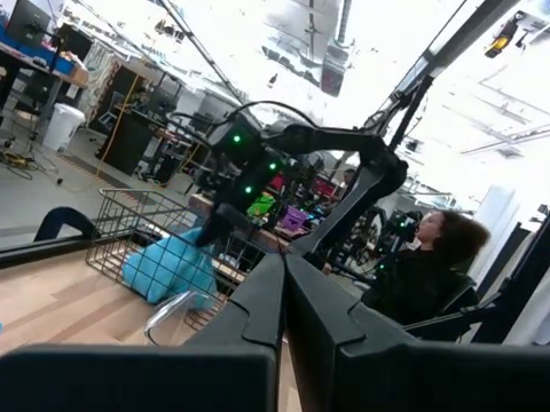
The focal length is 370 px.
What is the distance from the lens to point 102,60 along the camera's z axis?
541.3 centimetres

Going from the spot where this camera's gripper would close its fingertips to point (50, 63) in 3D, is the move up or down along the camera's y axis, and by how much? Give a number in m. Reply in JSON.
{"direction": "up", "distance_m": 1.700}

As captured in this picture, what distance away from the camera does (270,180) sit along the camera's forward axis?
2.138 ft

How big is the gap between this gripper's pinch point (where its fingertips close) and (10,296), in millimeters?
446

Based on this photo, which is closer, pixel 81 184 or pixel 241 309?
pixel 241 309

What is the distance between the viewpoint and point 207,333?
0.06 metres

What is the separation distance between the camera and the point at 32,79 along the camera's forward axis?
4.57m

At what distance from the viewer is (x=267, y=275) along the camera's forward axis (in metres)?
0.09

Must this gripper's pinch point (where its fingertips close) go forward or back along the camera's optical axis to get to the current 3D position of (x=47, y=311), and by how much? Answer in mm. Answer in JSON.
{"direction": "forward", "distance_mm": 315}

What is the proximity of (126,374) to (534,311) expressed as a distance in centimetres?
403.3

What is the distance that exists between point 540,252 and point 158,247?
686mm

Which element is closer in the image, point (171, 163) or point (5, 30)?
point (5, 30)

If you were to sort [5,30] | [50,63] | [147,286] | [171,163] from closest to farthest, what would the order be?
[147,286] < [5,30] < [50,63] < [171,163]

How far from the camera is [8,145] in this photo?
376.8 centimetres

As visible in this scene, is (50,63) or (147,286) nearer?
(147,286)

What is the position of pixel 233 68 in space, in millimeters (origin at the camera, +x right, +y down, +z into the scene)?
(-619, -2013, 5398)

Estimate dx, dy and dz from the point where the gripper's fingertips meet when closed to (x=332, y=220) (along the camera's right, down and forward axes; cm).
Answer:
(11.5, 1.0, 66.7)

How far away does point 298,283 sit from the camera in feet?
0.28

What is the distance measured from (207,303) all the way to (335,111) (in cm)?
507.1

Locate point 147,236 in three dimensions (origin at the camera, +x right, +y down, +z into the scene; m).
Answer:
(-0.284, 0.068, 0.806)

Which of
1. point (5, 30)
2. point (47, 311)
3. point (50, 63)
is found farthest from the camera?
point (50, 63)

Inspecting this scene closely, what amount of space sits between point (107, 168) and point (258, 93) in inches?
98.06

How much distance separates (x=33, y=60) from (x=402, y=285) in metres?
4.26

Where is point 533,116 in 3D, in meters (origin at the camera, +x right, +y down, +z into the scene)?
(2.687, -0.936, 4.014)

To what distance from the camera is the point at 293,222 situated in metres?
2.20

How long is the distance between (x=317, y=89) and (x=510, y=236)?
9.976 feet

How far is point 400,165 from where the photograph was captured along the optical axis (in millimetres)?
756
